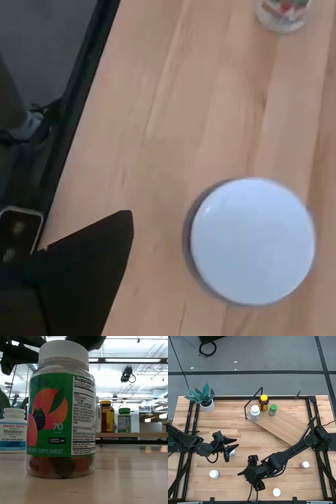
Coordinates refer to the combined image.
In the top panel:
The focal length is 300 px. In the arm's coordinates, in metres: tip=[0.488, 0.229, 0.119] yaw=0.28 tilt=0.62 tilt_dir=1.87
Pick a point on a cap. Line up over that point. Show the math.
Cap: pixel (250, 240)
Going straight down, the gripper lands at: (241, 223)
Error right in the picture ≈ 0.003 m
Error up in the picture ≈ -0.006 m
Picture right, in the arm's axes = (cos(yaw), sin(yaw)) = (cos(0.28), sin(0.28)) = (0.961, 0.276)
Picture up, in the arm's axes = (-sin(yaw), cos(yaw)) = (-0.276, 0.961)
Move = error right * picture right + error up * picture up = 0.003 * (0.961, 0.276) + (-0.006) * (-0.276, 0.961) = (0.005, -0.005) m
Goal = tip + move = (0.488, 0.229) + (0.005, -0.005) = (0.493, 0.224) m
Distance to move = sqrt(0.005^2 + (-0.005)^2) = 0.007 m
Already lined up (within 0.02 m)? 0.007 < 0.02, so yes
